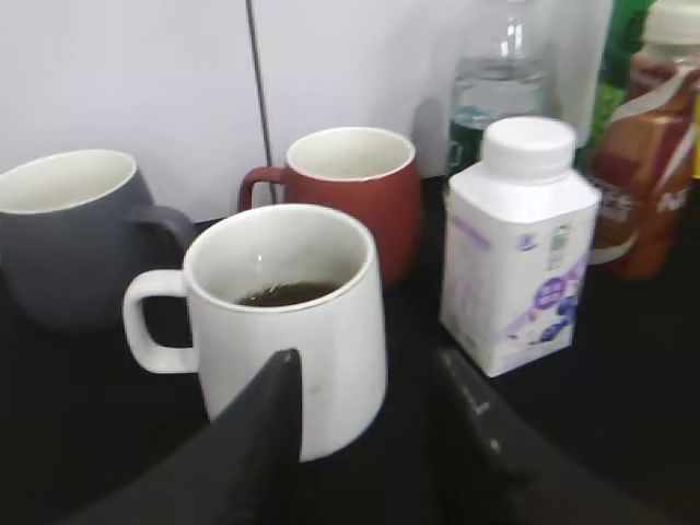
The grey mug at pixel x=71, y=234 and the dark red mug at pixel x=356, y=186 sit about fifteen centimetres from each other.
The spot at pixel x=385, y=492 sits twenty-two centimetres from the camera.
In terms of distance to the camera, between the large white ceramic mug at pixel x=290, y=322 and the dark red mug at pixel x=356, y=186 the larger belongs to the dark red mug.
The grey mug at pixel x=71, y=234 sits twenty-seven centimetres from the camera.
Comparing the spot at pixel x=217, y=151 and the spot at pixel x=415, y=311, the smaller distance from the camera belongs to the spot at pixel x=415, y=311.
Straight-line distance, the large white ceramic mug at pixel x=290, y=322 to the spot at pixel x=191, y=298: four centimetres.
